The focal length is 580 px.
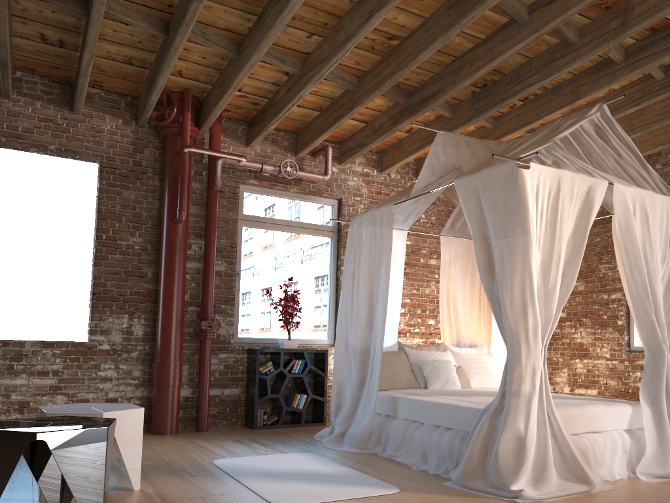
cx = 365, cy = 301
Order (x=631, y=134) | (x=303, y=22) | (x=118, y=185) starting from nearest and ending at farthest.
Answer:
(x=303, y=22)
(x=118, y=185)
(x=631, y=134)

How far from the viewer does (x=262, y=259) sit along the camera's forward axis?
6589 millimetres

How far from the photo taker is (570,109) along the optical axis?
620 centimetres

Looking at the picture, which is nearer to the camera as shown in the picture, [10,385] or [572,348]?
[10,385]

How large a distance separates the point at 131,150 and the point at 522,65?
153 inches

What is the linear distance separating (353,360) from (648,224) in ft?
8.67

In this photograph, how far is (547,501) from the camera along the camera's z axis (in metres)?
3.40

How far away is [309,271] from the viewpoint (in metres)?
6.87

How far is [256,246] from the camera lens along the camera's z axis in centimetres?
656

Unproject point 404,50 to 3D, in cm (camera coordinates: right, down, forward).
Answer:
(33, -210, 485)

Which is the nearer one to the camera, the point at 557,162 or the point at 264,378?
the point at 557,162

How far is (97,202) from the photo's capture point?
5687 mm

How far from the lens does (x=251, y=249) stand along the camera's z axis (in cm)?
653

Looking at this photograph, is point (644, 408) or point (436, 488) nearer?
point (436, 488)

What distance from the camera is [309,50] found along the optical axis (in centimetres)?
504

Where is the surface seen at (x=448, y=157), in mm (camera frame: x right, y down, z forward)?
(722, -1234, 4954)

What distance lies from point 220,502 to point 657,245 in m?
3.55

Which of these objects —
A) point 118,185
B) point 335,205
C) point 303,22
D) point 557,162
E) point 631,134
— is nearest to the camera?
point 557,162

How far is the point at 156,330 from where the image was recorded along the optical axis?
5871 mm

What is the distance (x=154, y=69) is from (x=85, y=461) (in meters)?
3.79

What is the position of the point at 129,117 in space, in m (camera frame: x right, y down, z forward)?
(-2.39, -1.86, 5.85)

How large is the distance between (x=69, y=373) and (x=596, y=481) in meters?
4.64

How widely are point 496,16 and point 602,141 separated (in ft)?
4.27
